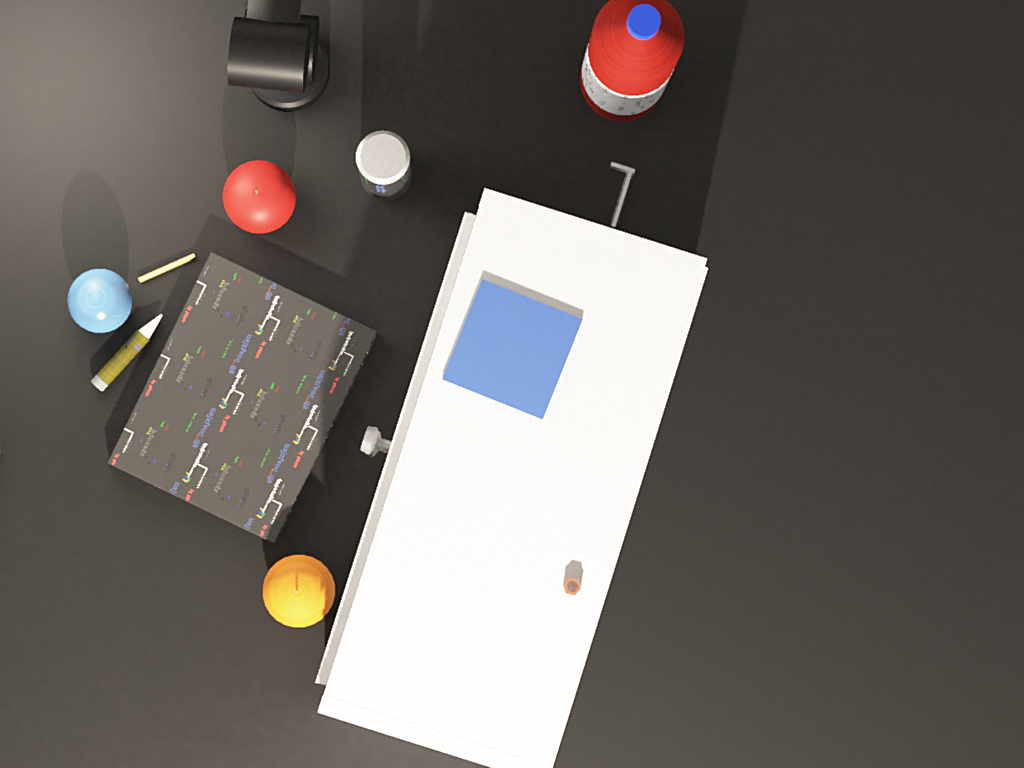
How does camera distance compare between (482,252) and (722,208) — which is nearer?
(482,252)

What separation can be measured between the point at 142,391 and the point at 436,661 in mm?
442

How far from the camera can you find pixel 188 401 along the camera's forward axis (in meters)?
2.67

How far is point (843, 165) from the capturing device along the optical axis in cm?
272.1

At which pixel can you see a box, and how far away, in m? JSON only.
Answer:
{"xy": [242, 397], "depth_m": 2.669}

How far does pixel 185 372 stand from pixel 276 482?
146 millimetres

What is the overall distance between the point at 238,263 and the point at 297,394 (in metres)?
0.15

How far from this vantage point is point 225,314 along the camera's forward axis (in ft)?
8.77

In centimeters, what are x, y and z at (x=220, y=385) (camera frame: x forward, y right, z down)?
(266.9, -29.8, 0.2)

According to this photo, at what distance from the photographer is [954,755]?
2.69 m

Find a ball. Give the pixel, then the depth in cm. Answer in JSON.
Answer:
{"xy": [99, 300], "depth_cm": 262.9}

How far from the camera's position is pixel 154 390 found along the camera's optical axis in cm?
266.7

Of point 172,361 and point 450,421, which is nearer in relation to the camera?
point 450,421

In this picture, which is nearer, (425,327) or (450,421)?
(450,421)

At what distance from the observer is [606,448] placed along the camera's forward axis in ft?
8.18

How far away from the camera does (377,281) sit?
2702 millimetres

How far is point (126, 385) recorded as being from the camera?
2.69 metres

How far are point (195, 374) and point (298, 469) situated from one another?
143 mm

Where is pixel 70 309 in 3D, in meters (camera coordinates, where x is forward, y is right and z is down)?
(2.647, -0.448, -0.076)
